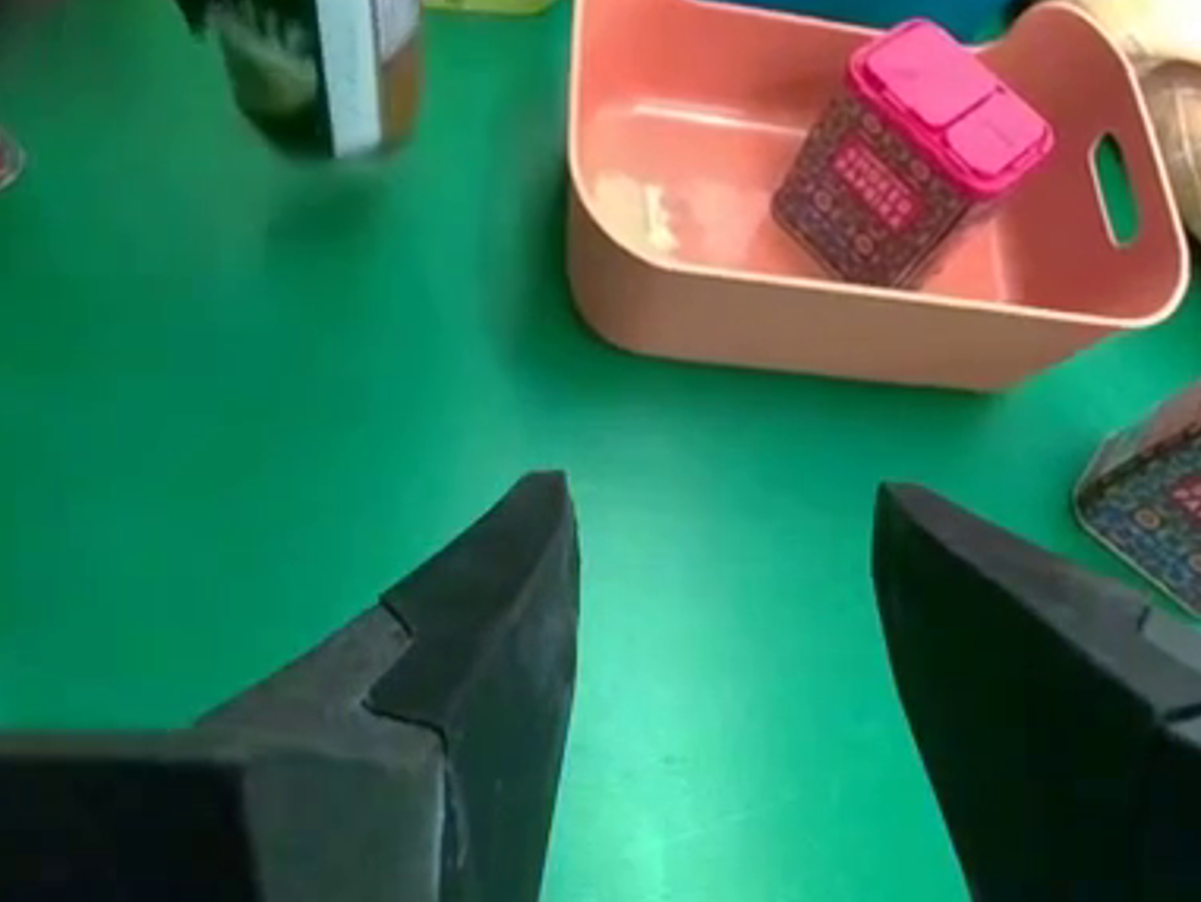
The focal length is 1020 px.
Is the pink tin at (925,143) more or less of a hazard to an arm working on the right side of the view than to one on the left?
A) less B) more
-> B
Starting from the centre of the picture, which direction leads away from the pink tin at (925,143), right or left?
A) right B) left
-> B
